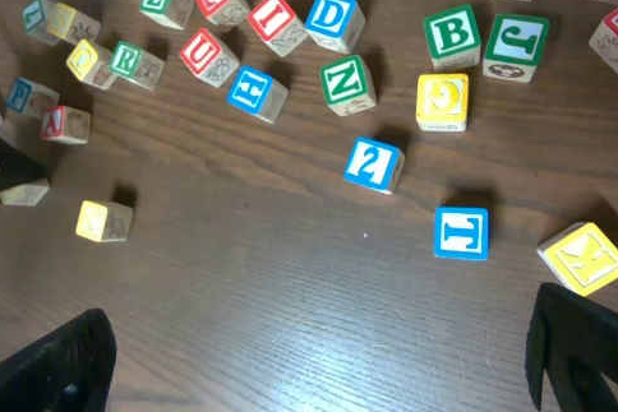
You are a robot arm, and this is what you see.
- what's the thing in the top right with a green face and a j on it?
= a wooden alphabet block
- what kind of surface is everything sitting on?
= a brown wooden tabletop
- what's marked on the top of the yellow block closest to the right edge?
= it has a letter k on it, inside a yellow border.
- How wide do my fingers need to spread to hold the blue-faced cube near [462, 232] in centimetres? Roughly is fine. Leave out the unit.
= 3
